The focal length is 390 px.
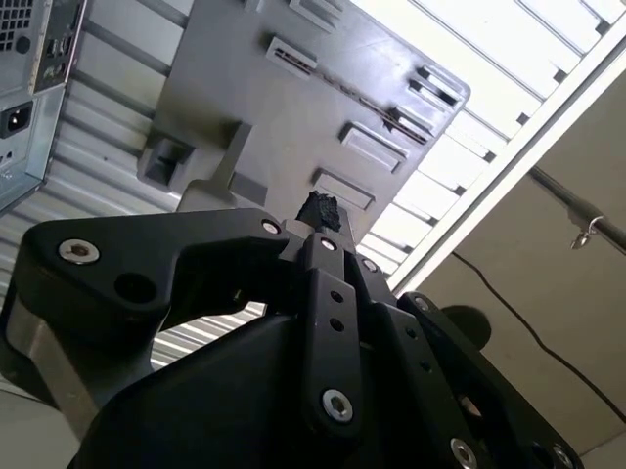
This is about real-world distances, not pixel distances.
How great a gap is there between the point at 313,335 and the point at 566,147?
4.471 feet

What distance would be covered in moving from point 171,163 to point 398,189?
0.659 feet

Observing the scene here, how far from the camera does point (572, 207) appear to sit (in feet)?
1.69

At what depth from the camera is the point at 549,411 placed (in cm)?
199.7

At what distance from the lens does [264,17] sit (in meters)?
0.28

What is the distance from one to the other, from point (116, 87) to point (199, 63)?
0.239 ft

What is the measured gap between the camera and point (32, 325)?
0.07 m

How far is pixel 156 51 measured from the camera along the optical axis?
297 mm

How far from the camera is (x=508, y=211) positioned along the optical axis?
129.9 cm

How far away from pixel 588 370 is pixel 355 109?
2.10 metres

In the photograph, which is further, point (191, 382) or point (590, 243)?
point (590, 243)

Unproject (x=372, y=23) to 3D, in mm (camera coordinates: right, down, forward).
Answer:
(44, -154, 281)

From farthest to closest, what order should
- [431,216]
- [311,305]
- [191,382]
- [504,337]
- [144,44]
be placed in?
[504,337]
[431,216]
[144,44]
[311,305]
[191,382]

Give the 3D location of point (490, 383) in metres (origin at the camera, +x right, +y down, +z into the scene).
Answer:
(0.043, 0.036, 0.092)

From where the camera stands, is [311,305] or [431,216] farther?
[431,216]

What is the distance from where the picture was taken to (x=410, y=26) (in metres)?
0.29

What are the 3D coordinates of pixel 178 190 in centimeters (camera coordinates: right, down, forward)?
(-12.2, -4.0, 35.3)

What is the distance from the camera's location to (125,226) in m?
0.08

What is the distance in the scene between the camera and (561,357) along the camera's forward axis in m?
1.74

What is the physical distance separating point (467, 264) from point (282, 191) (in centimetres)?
121.6

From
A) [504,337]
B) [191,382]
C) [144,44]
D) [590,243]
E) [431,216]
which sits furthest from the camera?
[504,337]

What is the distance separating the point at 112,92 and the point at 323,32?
17.6 centimetres
